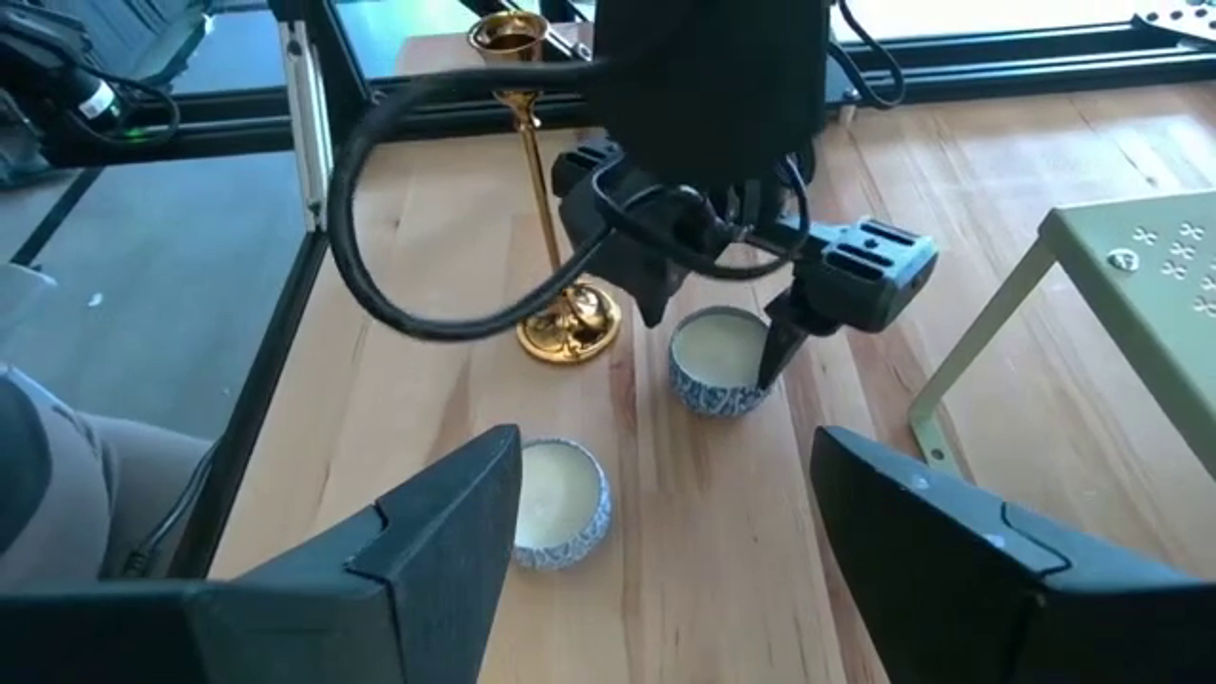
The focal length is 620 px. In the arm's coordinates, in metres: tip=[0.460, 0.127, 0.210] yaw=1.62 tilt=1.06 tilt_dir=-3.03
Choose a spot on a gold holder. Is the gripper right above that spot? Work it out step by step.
Gold holder: at (572, 331)
Spot straight below the gripper: below the image
Gap right in the image ≈ -0.064 m
Gap up in the image ≈ 0.196 m
Image right, in the arm's axes = (cos(yaw), sin(yaw)) = (cos(1.62), sin(1.62)) = (-0.049, 0.999)
Image up, in the arm's axes = (-sin(yaw), cos(yaw)) = (-0.999, -0.049)
Move = gap right × image right + gap up × image up = -0.064 × (-0.049, 0.999) + 0.196 × (-0.999, -0.049) = (-0.193, -0.074) m
New position = tip + move = (0.460, 0.127) + (-0.193, -0.074) = (0.267, 0.053) m
Distance to move = √((-0.193)² + (-0.074)²) = 0.207 m
Lined up (within 0.02 m)? 0.207 ≥ 0.02, so no
